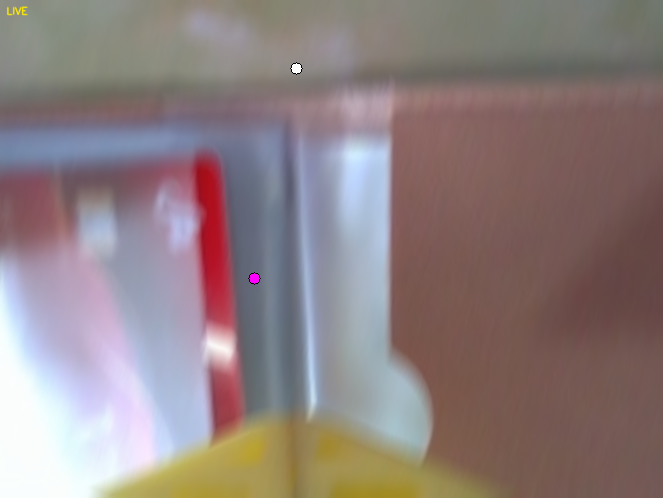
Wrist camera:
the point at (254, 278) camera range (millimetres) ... 112
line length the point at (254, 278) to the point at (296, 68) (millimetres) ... 38
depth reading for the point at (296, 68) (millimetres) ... 105
